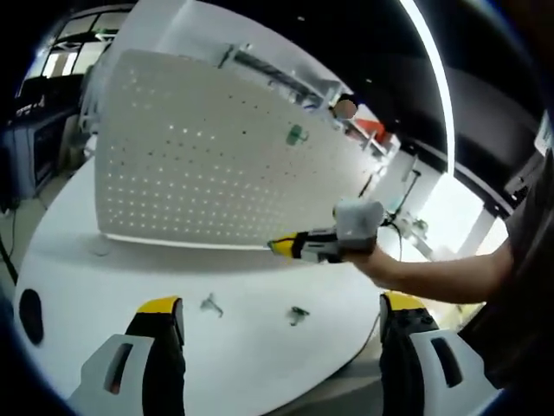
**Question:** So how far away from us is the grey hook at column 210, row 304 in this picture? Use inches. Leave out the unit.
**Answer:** 11.8

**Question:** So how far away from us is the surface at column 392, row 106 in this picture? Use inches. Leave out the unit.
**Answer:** 107.7

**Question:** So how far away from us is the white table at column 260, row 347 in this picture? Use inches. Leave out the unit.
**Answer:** 10.4

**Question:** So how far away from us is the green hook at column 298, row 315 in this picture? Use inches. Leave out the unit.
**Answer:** 14.4

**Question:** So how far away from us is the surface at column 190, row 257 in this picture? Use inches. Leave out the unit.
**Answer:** 14.6

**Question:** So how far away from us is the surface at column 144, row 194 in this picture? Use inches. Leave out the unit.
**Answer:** 10.9

